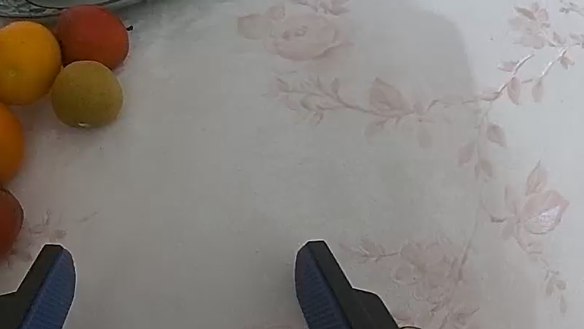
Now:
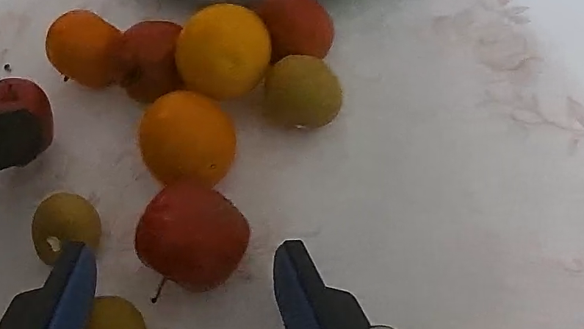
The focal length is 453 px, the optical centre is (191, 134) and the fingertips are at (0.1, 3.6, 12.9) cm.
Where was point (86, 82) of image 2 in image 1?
out of view
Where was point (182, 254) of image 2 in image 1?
out of view
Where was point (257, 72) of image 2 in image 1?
[42, 79]
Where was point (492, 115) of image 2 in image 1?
[282, 104]
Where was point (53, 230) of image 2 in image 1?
out of view
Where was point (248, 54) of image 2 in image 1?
[30, 64]
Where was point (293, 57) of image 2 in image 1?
[77, 63]
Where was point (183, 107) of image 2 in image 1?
out of view
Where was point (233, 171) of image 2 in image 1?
[27, 167]
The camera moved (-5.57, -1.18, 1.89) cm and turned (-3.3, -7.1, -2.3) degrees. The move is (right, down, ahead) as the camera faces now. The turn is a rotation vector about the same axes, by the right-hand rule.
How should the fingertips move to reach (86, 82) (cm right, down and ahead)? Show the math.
In image 1: out of view, so can't triangulate
Estimated depth ≈ 18.5 cm
Right of the camera = (x − centre x) × depth ÷ focal length = (86 − 191) × 18.5 ÷ 453 = -4.3 cm
Down from the camera = (y − centre y) × depth ÷ focal length = (82 − 134) × 18.5 ÷ 453 = -2.1 cm
From the fingertips = (right, down, depth) − fingertips = (-4.3, -2.1, 18.5) − (0.1, 3.6, 12.9) = (-4.4, -5.7, 5.6) cm
Between the fingers? no
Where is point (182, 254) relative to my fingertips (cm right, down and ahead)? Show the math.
In image 1: out of view, so can't triangulate
Estimated depth ≈ 11.7 cm
Right of the camera = (x − centre x) × depth ÷ focal length = (182 − 191) × 11.7 ÷ 453 = -0.2 cm
Down from the camera = (y − centre y) × depth ÷ focal length = (254 − 134) × 11.7 ÷ 453 = 3.1 cm
From the fingertips = (right, down, depth) − fingertips = (-0.2, 3.1, 11.7) − (0.1, 3.6, 12.9) = (-0.3, -0.5, -1.2) cm
Between the fingers? yes
